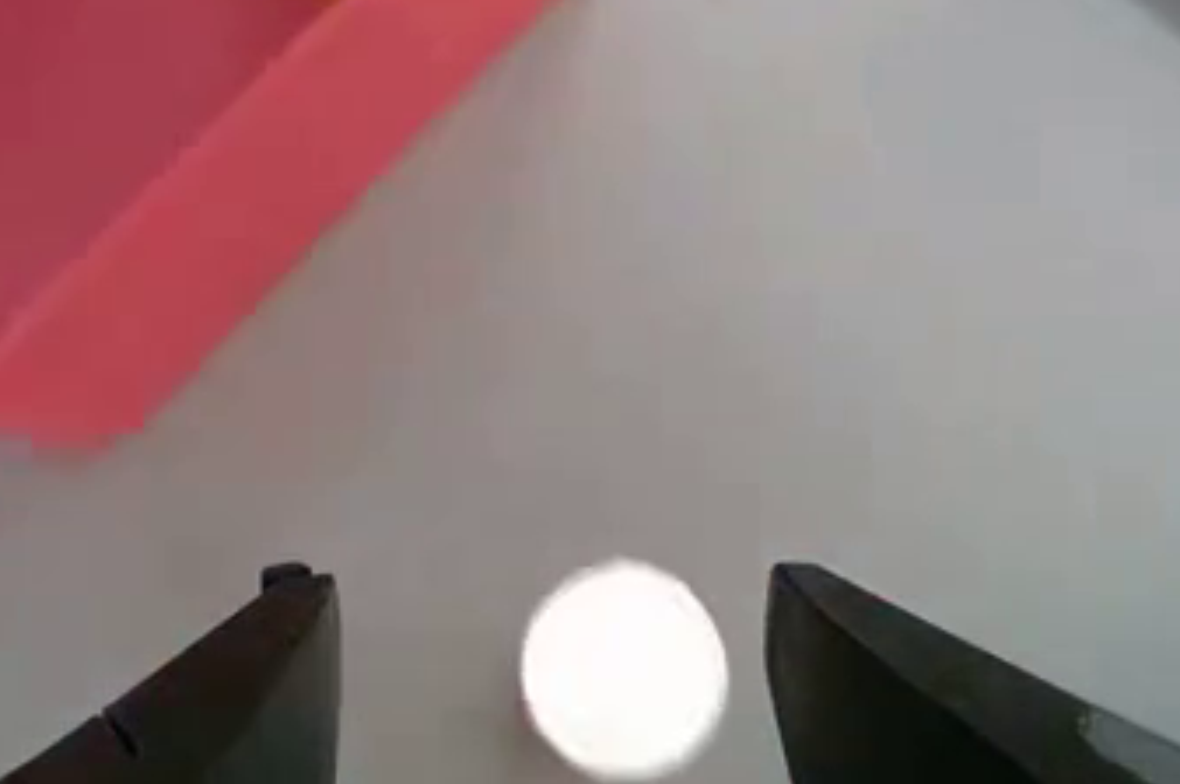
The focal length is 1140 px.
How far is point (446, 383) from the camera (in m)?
0.21
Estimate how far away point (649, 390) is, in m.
0.21
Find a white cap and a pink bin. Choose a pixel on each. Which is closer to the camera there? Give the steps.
White cap: at (625, 670), depth: about 14.5 cm
Pink bin: at (26, 127), depth: about 22.9 cm
Comparison: 14.5 < 22.9
Answer: white cap
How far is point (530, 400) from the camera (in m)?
0.21
